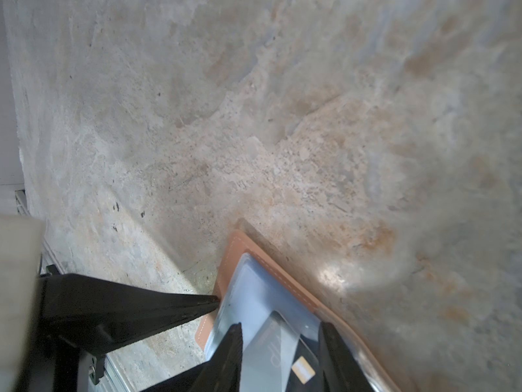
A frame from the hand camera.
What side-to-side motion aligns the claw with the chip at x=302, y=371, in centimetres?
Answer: 1.1 cm to the right.
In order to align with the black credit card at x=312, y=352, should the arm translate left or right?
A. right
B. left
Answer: A.
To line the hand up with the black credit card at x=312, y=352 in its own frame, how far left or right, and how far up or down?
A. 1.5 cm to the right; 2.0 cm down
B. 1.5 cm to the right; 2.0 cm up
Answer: A.
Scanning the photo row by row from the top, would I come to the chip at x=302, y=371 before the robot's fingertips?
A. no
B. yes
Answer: A.
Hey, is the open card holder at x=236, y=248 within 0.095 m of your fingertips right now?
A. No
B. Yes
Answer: B.
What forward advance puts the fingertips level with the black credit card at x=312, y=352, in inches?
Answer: 0.2 in.
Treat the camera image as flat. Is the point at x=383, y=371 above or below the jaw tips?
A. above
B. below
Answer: B.
